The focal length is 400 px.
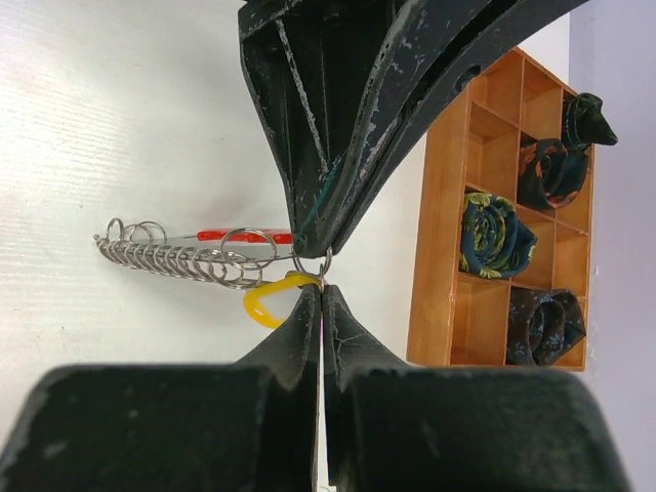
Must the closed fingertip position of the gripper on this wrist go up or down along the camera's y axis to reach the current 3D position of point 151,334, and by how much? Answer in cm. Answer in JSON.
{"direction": "down", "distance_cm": 4.0}

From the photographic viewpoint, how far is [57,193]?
0.235 meters

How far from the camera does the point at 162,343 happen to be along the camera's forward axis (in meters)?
0.265

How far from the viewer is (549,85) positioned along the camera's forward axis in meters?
0.475

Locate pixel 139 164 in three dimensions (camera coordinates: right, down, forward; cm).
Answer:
(-12.3, -5.4, 26.1)

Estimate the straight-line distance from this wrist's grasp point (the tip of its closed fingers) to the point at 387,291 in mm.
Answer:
235

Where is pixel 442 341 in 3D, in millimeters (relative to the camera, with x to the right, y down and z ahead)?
(101, 83, 353)

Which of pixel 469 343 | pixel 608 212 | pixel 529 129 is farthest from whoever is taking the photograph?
pixel 608 212

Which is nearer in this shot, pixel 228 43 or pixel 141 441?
pixel 141 441

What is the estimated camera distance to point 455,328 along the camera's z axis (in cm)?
42.4

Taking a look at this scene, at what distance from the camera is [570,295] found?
1.367ft

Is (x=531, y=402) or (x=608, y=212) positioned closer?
(x=531, y=402)

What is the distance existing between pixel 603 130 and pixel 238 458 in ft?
1.777

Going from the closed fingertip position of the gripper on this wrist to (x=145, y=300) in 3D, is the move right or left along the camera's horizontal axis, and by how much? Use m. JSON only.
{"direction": "left", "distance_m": 0.117}

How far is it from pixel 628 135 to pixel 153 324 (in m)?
0.616

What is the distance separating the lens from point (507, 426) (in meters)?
0.030

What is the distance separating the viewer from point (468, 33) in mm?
100

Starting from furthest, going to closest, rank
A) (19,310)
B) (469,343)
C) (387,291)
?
(469,343) → (387,291) → (19,310)

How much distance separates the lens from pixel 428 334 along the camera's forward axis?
36.7 cm

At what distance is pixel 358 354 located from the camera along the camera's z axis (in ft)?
0.272

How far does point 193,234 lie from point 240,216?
37mm

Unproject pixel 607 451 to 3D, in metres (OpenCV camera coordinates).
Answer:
(0.021, 0.015, 0.029)

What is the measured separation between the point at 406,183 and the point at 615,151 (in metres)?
0.355

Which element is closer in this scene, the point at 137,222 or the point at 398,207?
the point at 137,222

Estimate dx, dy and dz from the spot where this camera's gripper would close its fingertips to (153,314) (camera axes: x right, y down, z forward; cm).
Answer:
(-11.3, 2.7, 11.3)

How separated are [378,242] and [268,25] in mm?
268

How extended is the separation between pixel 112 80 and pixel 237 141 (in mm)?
88
